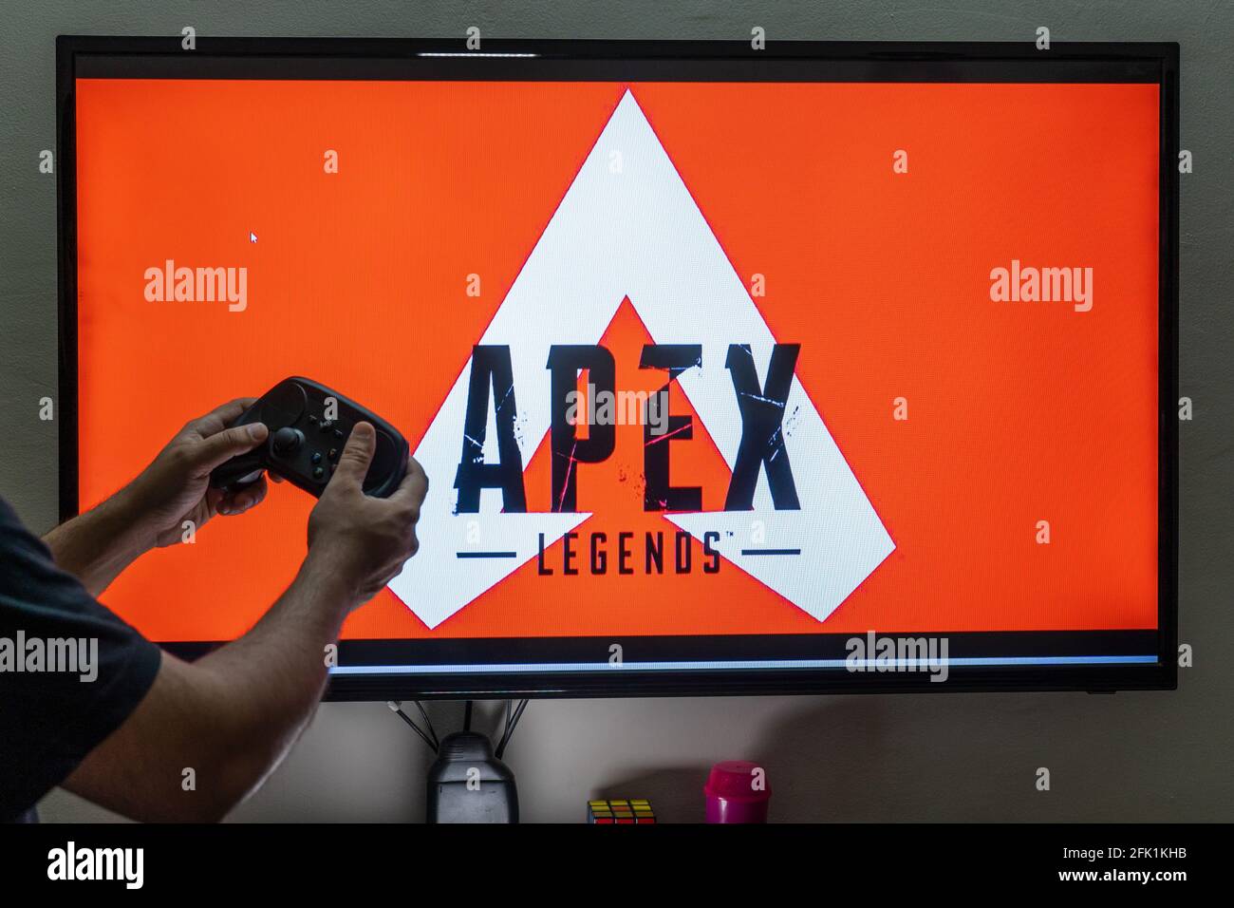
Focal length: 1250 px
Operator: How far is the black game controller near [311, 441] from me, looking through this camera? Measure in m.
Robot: The distance between the lens and the black game controller near [311, 441] is 0.920 m.
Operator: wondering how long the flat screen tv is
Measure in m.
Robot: Measured end to end, the flat screen tv is approximately 0.958 m.
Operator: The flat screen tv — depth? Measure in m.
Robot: The image puts the flat screen tv at a depth of 1.073 m.
